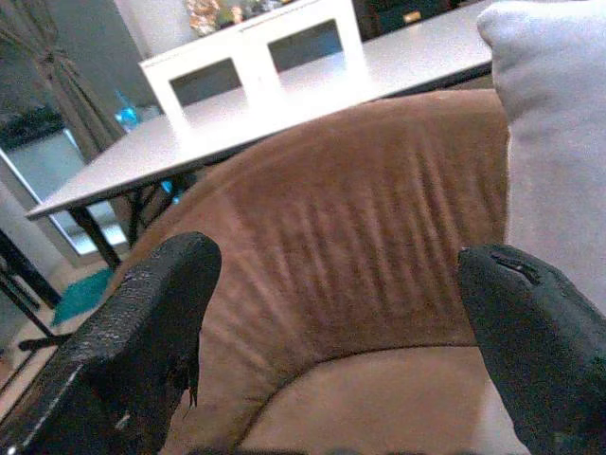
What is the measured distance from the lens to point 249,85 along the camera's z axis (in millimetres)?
1176

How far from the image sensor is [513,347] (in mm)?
77

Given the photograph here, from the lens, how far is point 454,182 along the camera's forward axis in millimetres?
533

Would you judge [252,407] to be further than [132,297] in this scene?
Yes

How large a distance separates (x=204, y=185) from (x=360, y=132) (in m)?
0.263

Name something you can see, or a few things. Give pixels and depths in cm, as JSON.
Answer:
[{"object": "backrest", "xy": [359, 218], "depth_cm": 57.6}]

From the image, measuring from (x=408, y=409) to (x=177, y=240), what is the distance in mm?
537

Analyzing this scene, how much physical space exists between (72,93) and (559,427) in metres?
1.796

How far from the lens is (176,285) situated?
0.244 feet

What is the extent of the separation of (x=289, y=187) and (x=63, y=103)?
4.431 feet

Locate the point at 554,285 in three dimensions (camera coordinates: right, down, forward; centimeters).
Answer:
(4.7, 1.1, 7.3)

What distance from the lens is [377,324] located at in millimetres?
614

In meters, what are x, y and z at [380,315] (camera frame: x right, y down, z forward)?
(0.114, 0.136, 0.605)

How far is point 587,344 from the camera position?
0.062 meters

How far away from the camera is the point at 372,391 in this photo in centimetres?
58.0

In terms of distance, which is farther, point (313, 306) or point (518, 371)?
point (313, 306)

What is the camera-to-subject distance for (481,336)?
0.296 feet

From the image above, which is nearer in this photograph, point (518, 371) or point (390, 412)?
point (518, 371)
